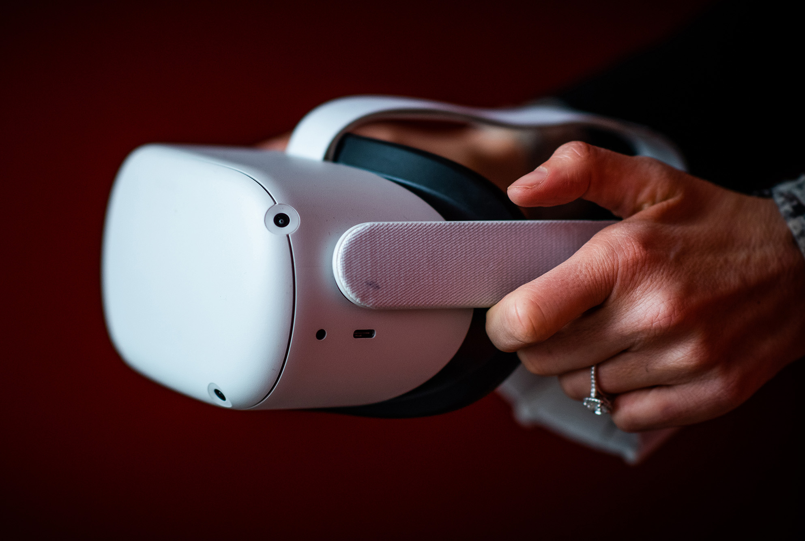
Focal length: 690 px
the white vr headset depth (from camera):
22.8 centimeters
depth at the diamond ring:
27.3 centimeters
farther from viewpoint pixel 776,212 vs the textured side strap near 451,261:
pixel 776,212
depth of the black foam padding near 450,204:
25.6 centimeters
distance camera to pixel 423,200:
25.6 centimeters
